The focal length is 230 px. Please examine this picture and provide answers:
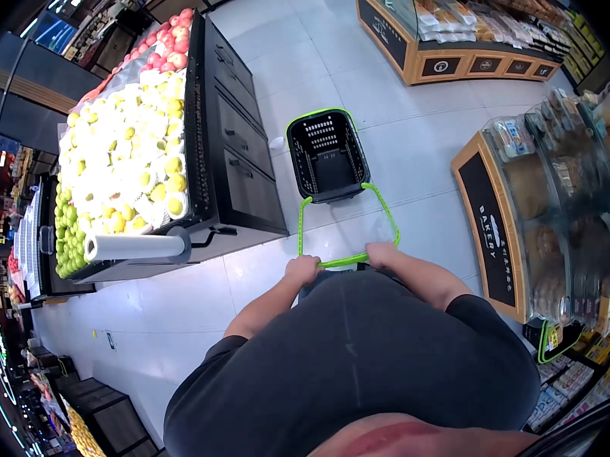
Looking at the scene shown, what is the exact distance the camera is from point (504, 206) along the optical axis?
0.81 meters

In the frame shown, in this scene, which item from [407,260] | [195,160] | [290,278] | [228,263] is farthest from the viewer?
[228,263]

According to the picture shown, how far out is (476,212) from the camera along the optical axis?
112.4 centimetres

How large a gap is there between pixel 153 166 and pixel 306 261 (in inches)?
24.61

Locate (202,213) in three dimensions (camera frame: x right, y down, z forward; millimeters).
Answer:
(-349, -54, 740)

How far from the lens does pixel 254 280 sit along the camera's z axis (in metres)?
1.61

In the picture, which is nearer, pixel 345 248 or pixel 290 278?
pixel 290 278

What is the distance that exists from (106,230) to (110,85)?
82.6 cm

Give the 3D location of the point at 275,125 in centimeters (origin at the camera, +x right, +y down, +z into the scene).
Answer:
(-22.8, -80.2, 168.9)

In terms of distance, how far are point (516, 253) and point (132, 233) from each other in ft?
5.41

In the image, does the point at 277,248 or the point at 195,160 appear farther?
the point at 277,248

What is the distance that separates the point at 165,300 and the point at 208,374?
207.8 centimetres

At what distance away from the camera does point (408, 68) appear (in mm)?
1286

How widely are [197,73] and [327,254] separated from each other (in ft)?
4.40

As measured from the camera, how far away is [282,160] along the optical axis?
1617mm

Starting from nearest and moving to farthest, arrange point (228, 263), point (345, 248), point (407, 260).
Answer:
point (407, 260) < point (345, 248) < point (228, 263)

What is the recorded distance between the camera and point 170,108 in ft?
2.34

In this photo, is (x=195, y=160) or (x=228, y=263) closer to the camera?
(x=195, y=160)

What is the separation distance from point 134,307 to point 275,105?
98.25 inches

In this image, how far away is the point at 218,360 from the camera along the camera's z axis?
234mm

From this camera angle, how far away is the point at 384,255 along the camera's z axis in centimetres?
59.8

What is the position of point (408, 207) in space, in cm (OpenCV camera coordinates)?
(58.2, -12.0, 122.5)

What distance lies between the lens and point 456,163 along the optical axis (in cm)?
125.8
